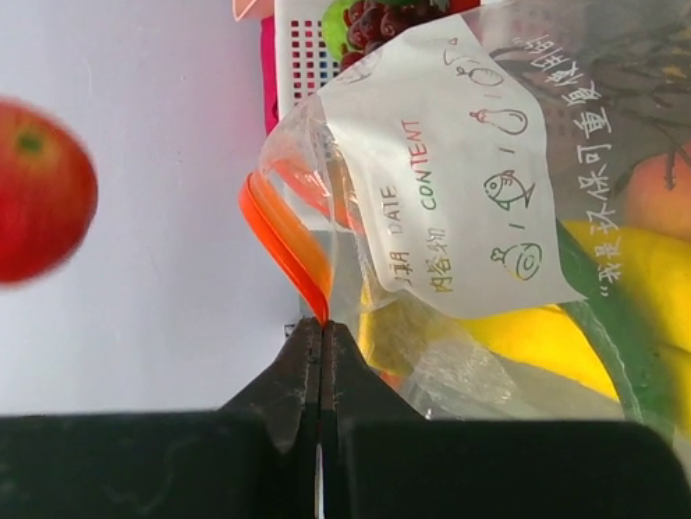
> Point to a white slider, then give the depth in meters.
Not visible.
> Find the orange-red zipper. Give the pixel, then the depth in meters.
284,243, 0.140 m
